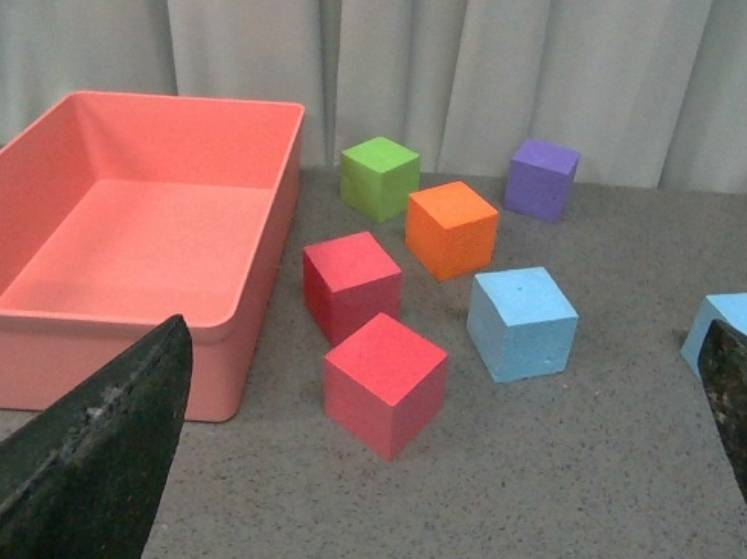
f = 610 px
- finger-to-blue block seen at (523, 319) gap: 35 centimetres
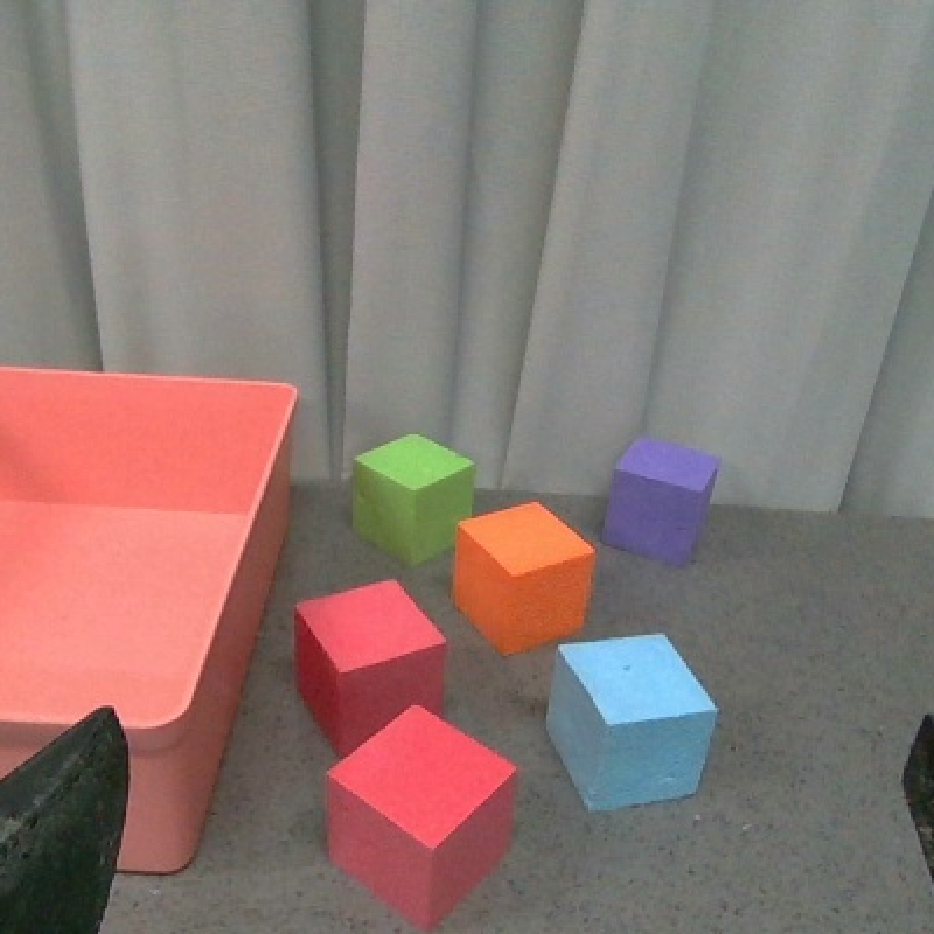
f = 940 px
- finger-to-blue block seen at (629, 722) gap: 34 centimetres
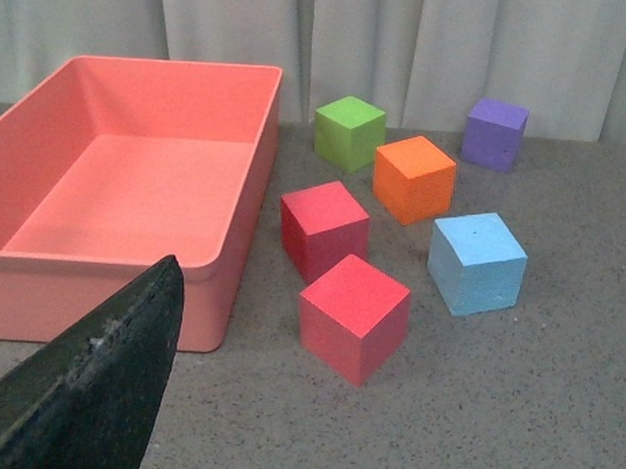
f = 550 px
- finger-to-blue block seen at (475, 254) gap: 35 centimetres
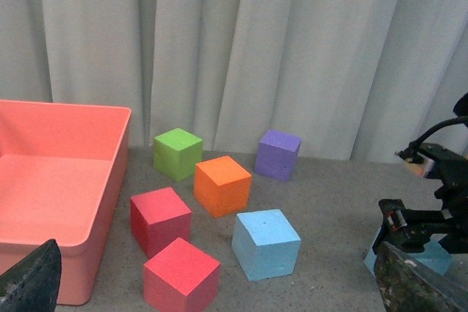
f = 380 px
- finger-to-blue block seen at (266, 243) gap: 34 centimetres
